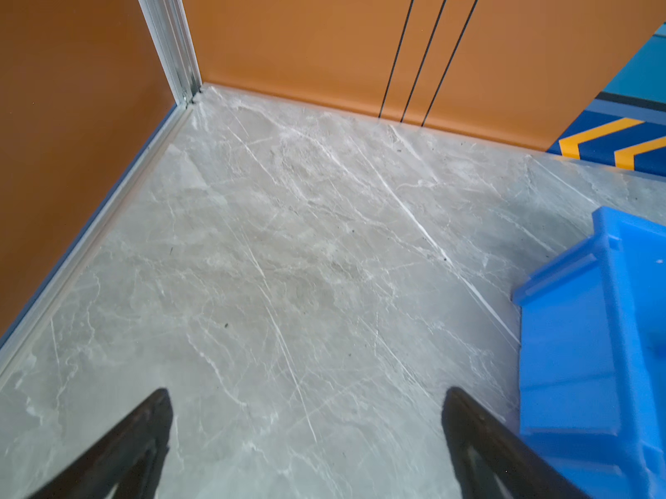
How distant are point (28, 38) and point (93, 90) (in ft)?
0.253

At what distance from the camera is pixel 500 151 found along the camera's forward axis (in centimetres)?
44.5

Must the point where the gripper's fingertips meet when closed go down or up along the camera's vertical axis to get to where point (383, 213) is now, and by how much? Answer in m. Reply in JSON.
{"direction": "up", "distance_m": 0.093}

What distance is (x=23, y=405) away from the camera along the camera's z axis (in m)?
0.216

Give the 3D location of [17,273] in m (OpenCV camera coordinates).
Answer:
(-0.330, 0.024, 0.267)

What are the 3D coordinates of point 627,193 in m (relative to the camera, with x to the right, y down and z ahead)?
(0.416, -0.074, 0.430)

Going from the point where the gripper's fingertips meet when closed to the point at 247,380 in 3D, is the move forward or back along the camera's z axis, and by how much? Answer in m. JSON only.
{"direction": "forward", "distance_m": 0.157}

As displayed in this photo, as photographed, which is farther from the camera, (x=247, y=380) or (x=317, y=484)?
(x=247, y=380)

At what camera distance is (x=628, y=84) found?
39.3 centimetres

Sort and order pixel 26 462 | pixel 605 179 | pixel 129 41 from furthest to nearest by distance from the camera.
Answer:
pixel 605 179, pixel 129 41, pixel 26 462

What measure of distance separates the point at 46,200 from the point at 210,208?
172 millimetres

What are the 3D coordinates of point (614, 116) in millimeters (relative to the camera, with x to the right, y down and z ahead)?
(398, -177, 427)

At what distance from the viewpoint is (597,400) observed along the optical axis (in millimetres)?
194

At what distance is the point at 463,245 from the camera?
0.351 metres

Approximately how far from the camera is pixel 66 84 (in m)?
0.282

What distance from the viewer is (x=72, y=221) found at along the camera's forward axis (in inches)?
12.36

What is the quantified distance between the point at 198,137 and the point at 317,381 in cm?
34.5

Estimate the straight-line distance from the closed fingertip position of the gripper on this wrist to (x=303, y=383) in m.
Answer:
0.177

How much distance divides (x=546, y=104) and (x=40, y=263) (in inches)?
26.93

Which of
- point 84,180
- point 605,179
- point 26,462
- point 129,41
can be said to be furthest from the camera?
point 605,179

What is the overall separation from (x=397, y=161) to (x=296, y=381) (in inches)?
11.98

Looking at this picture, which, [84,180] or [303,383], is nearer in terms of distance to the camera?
[303,383]

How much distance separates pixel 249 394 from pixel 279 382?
2.8cm

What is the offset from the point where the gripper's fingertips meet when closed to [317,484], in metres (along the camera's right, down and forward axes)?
(-0.005, 0.125, 0.130)

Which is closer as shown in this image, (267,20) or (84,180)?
(84,180)

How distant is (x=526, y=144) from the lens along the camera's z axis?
0.485 m

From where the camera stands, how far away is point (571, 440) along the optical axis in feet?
0.665
